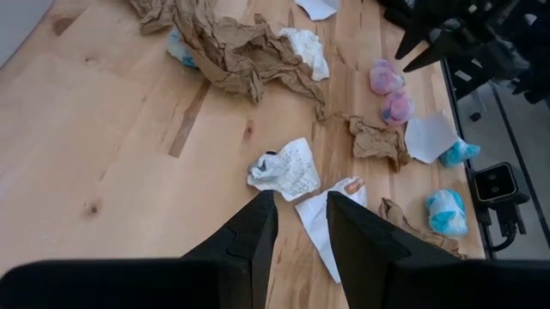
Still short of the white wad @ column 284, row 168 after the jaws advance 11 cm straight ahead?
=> yes
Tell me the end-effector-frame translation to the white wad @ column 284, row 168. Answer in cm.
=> In the tool frame, the offset from the fingertips to the white wad @ column 284, row 168 is 0.5 cm to the left, 4.1 cm down and 13.8 cm forward.
